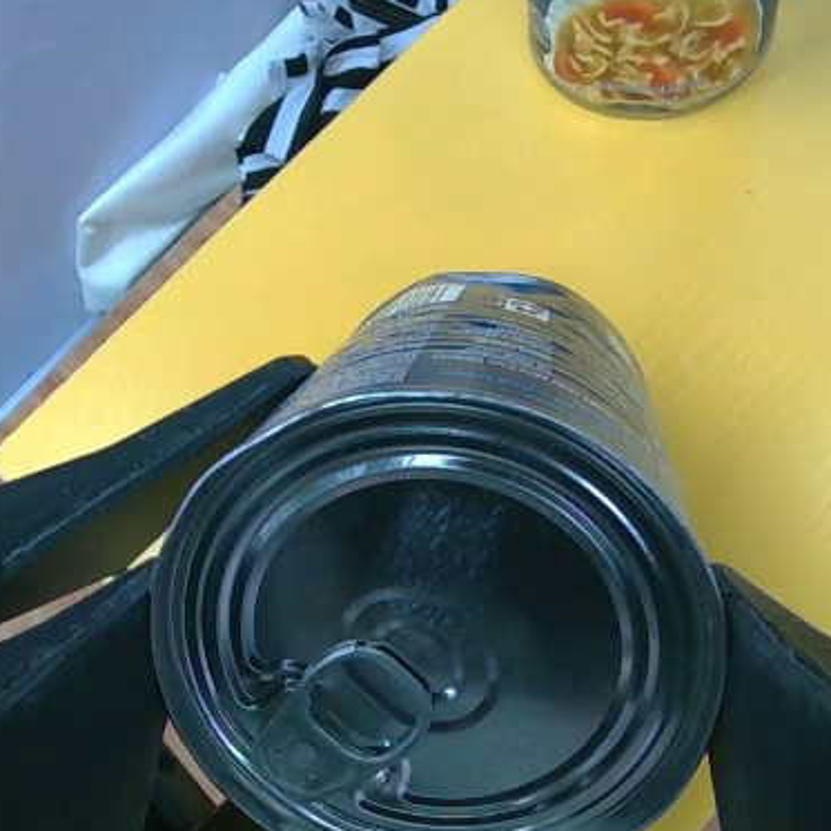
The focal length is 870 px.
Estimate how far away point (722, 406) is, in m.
0.253
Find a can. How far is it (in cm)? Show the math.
Pixel: (442, 640)
Edges: (163, 691), (681, 511)
Apparent span = √((681 - 163)² + (691 - 511)²) = 548 px
Actual span ≈ 7.7 cm
Distance = focal length · actual span / apparent span = 870 · 7.7 / 548 = 12.2 cm
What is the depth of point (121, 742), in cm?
11.9
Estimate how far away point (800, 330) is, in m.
0.258
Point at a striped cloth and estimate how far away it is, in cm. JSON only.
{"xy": [362, 21], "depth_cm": 74.9}
